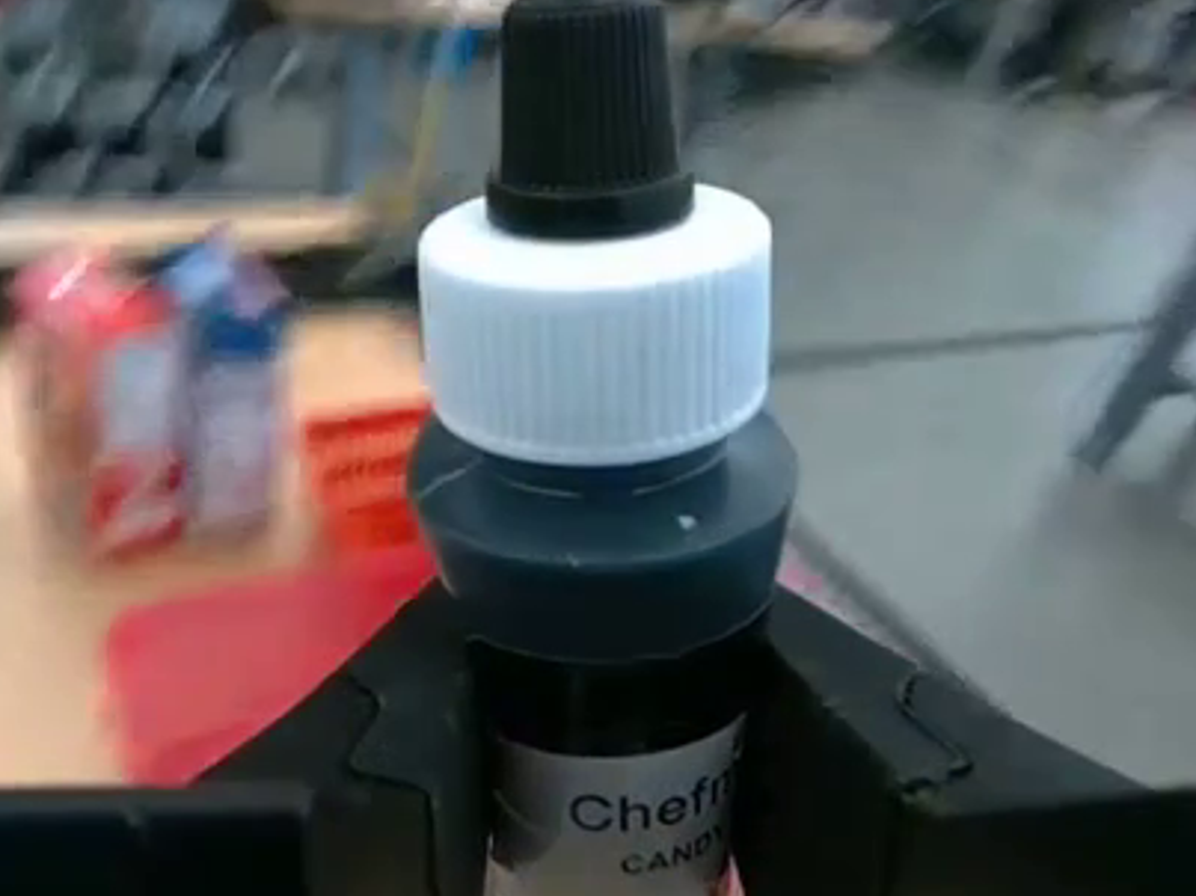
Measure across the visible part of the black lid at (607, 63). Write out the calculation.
Physical size ≈ 1.2 cm
Edges: (503, 63), (669, 63)
Size in the image = 669 - 503 = 166 px
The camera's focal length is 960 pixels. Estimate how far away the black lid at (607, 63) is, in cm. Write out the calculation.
Distance from the camera = focal length × physical size / size in the image = 960 × 1.2 / 166 = 6.9 cm
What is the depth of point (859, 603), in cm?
183.3
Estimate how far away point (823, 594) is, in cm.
183.3
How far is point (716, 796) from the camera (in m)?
0.085
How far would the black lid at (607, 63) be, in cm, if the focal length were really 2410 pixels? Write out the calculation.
Distance from the camera = focal length × physical size / size in the image = 2410 × 1.2 / 166 = 17.4 cm
